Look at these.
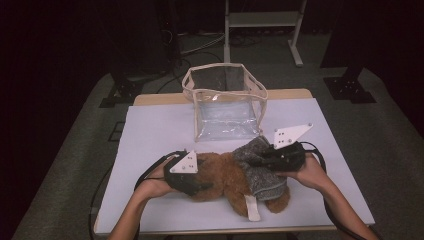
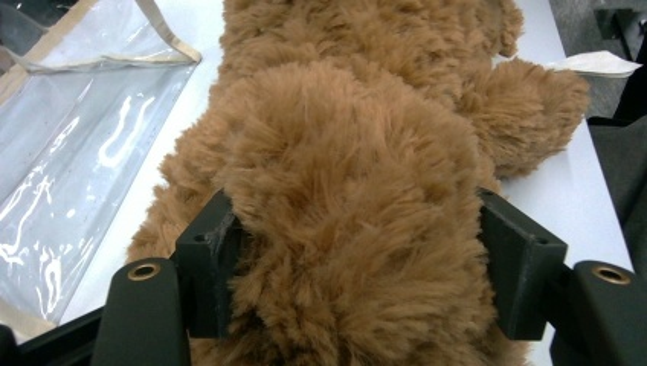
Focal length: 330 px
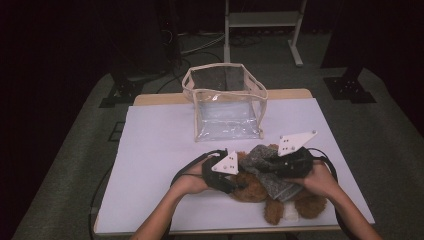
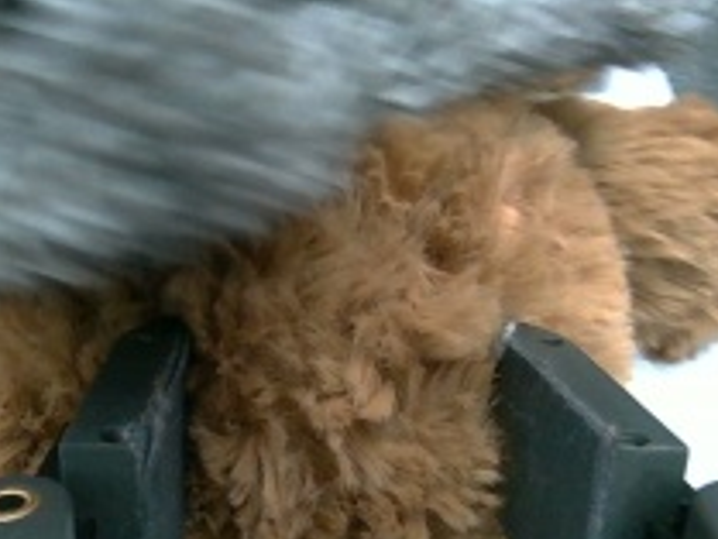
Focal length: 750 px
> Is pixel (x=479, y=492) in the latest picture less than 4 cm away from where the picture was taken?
no
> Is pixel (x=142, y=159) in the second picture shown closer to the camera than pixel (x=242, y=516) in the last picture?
no
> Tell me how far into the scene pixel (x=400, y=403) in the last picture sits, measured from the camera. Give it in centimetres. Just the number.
8.7
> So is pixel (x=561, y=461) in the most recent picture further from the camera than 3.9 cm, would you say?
yes
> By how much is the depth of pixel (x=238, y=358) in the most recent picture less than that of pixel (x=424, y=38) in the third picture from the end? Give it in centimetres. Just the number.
3.5
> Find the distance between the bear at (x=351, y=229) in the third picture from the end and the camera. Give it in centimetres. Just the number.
7.5
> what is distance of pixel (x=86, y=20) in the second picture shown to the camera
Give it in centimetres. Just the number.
39.3
